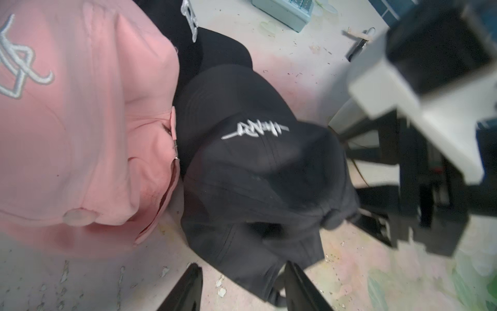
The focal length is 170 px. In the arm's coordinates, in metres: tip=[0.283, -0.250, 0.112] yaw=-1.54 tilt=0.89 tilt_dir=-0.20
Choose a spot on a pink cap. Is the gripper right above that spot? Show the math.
Pink cap: pixel (90, 65)
Where the gripper would land: (217, 254)
Offset right in the picture ≈ -0.096 m
Offset up in the picture ≈ 0.102 m
Picture right, in the arm's axes = (cos(yaw), sin(yaw)) = (cos(-1.54), sin(-1.54)) = (0.031, -1.000)
Picture up, in the arm's axes = (-sin(yaw), cos(yaw)) = (1.000, 0.031)
Move = offset right × picture right + offset up × picture up = -0.096 × (0.031, -1.000) + 0.102 × (1.000, 0.031) = (0.099, 0.099) m
Target = tip + move = (0.283, -0.250) + (0.099, 0.099) = (0.382, -0.151) m
Distance to move = √(0.099² + 0.099²) = 0.140 m
Lined up (within 0.02 m)? 0.140 ≥ 0.02, so no
